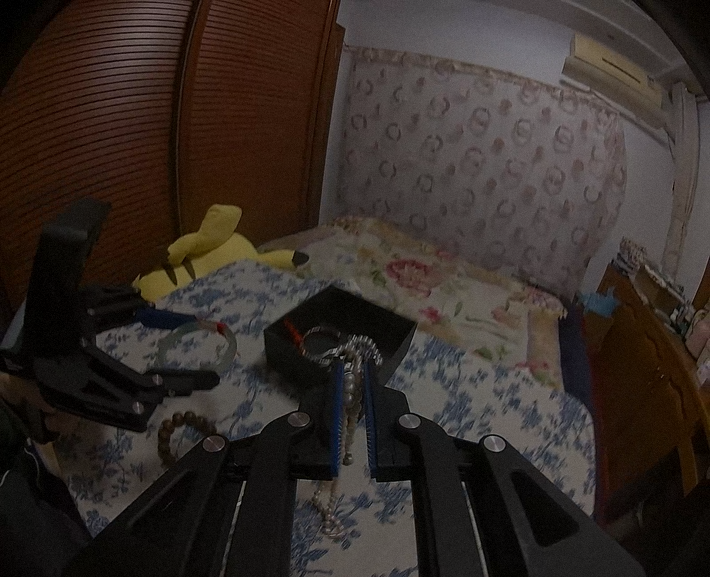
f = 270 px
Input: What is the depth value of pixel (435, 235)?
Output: 2073 millimeters or so.
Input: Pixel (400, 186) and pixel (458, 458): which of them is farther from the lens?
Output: It would be pixel (400, 186).
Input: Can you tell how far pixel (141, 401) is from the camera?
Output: Close to 112 millimeters.
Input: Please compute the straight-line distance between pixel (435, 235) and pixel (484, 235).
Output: It's about 396 millimeters.
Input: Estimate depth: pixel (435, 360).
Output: 352 millimeters.
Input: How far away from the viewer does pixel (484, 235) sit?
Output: 1880 millimeters or so.
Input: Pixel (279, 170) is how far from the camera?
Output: Estimated at 1129 millimeters.
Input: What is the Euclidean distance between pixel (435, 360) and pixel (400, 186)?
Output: About 1962 millimeters, straight-line.
